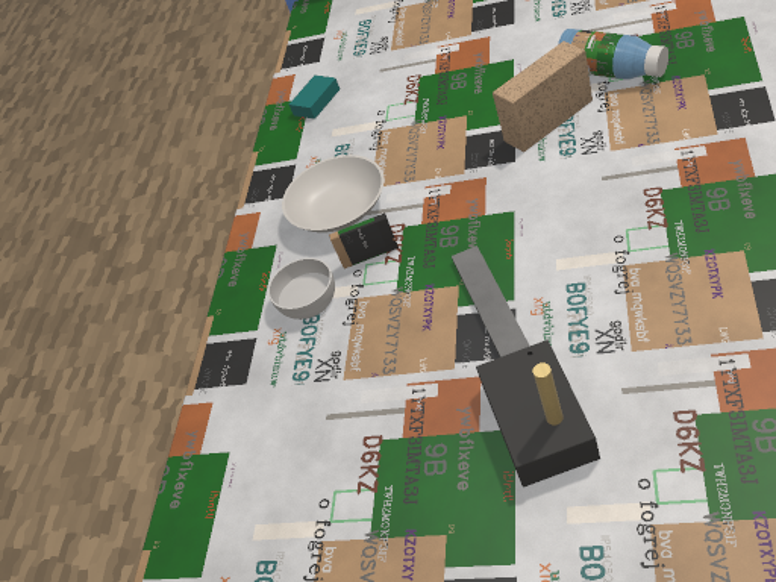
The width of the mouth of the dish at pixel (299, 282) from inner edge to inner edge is 60 millimeters.
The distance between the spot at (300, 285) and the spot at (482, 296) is 185 millimeters.
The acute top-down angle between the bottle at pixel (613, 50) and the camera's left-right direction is 34 degrees.
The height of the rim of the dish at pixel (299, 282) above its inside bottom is 17 millimeters.
